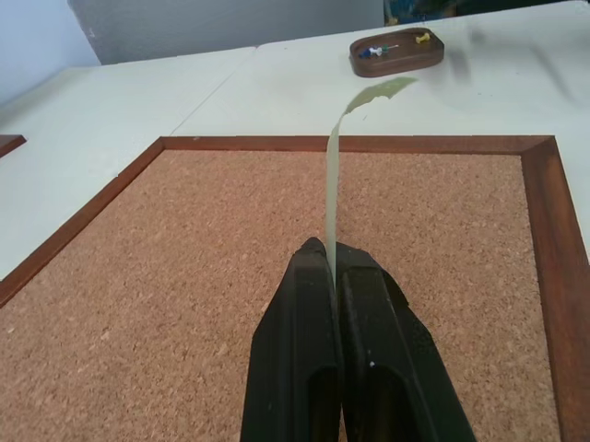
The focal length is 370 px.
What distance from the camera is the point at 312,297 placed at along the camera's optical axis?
0.068 metres

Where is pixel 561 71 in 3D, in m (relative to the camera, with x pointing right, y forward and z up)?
(0.210, 0.282, 0.120)

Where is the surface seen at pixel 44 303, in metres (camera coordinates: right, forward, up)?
(-0.135, 0.194, -0.043)

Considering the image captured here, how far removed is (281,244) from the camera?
0.191 meters

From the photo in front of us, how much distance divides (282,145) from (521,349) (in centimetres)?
19.2

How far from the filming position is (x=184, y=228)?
218 millimetres

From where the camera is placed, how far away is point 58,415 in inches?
5.66

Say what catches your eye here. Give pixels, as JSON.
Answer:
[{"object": "note", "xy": [330, 175]}]

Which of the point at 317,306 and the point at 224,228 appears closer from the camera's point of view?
the point at 317,306

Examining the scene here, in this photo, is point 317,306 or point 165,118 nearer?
point 317,306

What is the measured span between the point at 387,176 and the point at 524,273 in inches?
3.63

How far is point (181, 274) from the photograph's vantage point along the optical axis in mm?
189

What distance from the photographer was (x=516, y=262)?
0.154m

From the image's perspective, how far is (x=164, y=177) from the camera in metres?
0.270

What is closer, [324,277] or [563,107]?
[324,277]

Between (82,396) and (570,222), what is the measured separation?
0.224 metres

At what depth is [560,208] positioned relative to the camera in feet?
0.555
